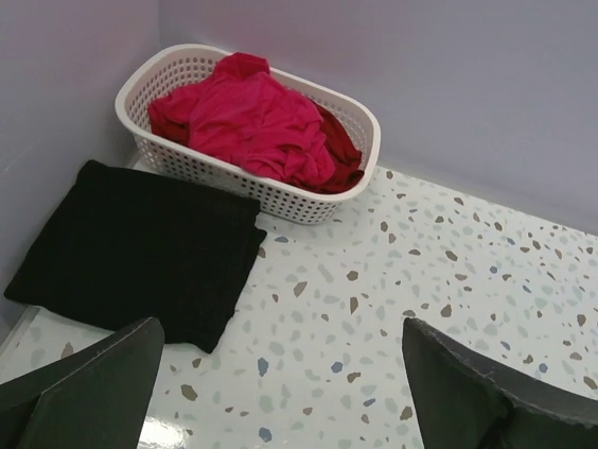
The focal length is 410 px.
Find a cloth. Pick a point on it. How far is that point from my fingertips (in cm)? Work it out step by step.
Where the fingertips would meet: at (280, 326), depth ≈ 14.8 cm
Cloth: at (138, 244), depth ≈ 49.8 cm
Ahead = object depth - fingertip depth = 49.8 - 14.8 = 35.0 cm
Right of the fingertips ≈ -19.2 cm
Down from the fingertips ≈ -4.1 cm
Straight-line distance = sqrt(ahead^2 + right^2 + down^2) = sqrt(35.0^2 + (-19.2)^2 + (-4.1)^2) = 40.1 cm
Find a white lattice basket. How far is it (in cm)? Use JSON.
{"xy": [185, 64], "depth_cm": 63.8}
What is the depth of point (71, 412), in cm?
8.9
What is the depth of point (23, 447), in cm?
7.4
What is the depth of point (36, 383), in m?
0.086
